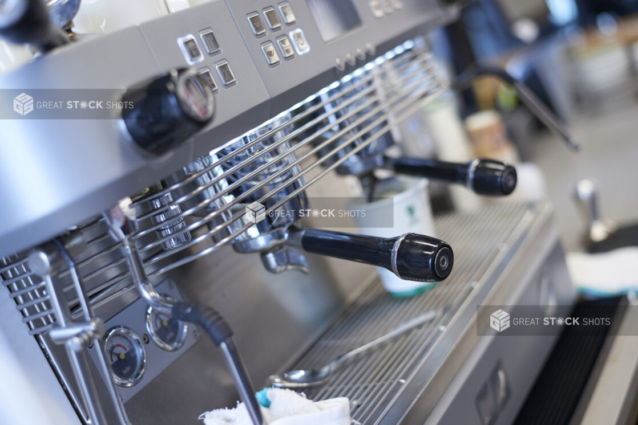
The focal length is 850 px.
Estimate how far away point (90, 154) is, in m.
0.52
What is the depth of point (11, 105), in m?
0.51
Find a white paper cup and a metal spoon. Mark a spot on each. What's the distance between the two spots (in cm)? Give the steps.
White paper cup: pixel (403, 223), depth ≈ 80.1 cm
Metal spoon: pixel (340, 360), depth ≈ 75.2 cm
Difference across the image ≈ 13.4 cm
Depth difference = 80.1 − 75.2 = 4.9 cm
Straight-line distance = √(difference across the image² + depth difference²) = √(13.4² + 4.9²) = 14.3 cm
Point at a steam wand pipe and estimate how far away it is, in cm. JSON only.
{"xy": [523, 97], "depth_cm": 88.3}
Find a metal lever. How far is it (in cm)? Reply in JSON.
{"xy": [381, 252], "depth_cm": 61.7}
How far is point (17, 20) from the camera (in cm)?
49.1
